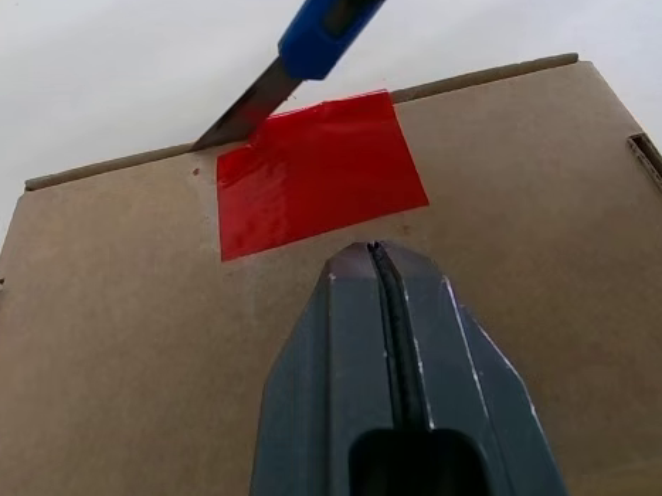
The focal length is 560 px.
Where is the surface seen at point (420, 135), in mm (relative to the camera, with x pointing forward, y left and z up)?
(126, -20, 25)

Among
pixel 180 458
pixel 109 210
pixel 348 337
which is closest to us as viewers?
pixel 348 337

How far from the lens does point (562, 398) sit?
0.087 metres

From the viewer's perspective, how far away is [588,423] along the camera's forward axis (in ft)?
0.276

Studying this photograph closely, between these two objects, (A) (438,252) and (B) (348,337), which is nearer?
(B) (348,337)

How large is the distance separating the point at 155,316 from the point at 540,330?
2.77 inches

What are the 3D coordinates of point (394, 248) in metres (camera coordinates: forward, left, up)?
(0.090, -0.010, 0.000)

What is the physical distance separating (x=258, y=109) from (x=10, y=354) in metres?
0.075

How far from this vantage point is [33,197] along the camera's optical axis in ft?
0.455

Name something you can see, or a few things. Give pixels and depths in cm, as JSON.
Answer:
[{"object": "red tape", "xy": [321, 167], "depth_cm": 12.4}]

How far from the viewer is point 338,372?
62 millimetres

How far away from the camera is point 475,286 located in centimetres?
10.1

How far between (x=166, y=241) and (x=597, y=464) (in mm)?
89

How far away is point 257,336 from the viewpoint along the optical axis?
0.102 metres

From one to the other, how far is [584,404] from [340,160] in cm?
6.9

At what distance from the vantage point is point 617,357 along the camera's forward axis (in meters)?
0.089

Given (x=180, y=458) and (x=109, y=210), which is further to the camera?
(x=109, y=210)

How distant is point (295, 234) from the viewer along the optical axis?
0.375 feet
